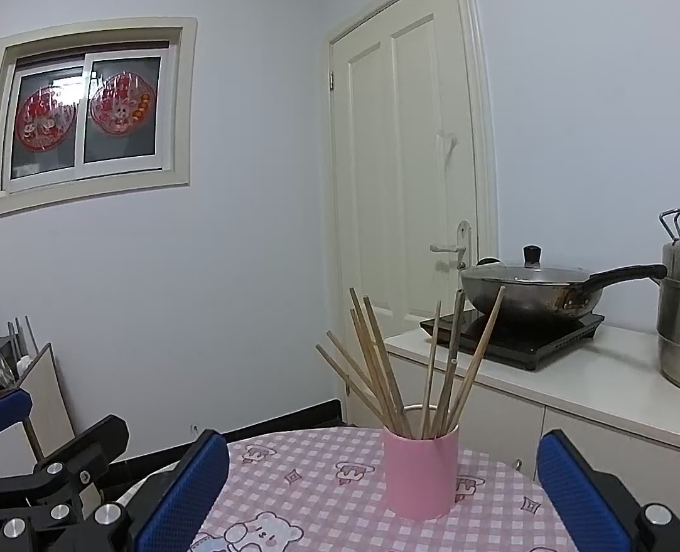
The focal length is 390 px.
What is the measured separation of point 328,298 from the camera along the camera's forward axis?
1.95m

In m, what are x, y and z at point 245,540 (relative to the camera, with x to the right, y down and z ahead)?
(-0.109, 0.274, 0.334)

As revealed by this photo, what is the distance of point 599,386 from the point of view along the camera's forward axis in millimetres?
477

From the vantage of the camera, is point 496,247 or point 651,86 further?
point 496,247

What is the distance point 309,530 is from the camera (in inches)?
13.73

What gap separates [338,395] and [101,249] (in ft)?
4.54

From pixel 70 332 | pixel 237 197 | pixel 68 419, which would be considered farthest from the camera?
pixel 237 197

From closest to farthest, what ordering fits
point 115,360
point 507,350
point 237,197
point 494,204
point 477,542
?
1. point 477,542
2. point 507,350
3. point 494,204
4. point 115,360
5. point 237,197

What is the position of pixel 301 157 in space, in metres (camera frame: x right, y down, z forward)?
(-0.192, -0.578, 1.824)

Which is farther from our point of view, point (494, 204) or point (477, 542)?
point (494, 204)

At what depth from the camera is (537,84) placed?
895 mm

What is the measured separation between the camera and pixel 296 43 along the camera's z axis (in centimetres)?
175.7

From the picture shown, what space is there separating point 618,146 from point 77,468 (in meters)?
1.06

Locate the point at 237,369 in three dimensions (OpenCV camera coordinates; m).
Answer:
(-0.482, 0.421, 1.731)

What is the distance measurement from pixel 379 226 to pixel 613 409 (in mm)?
1247

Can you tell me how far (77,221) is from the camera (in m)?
1.34

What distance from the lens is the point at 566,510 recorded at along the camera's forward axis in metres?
0.08

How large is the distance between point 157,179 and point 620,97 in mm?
1670

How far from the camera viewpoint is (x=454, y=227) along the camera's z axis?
4.055ft

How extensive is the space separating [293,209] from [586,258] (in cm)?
131.4

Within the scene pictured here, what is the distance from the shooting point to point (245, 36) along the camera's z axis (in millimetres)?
1626

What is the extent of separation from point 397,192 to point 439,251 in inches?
13.14

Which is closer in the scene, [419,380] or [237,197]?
[419,380]
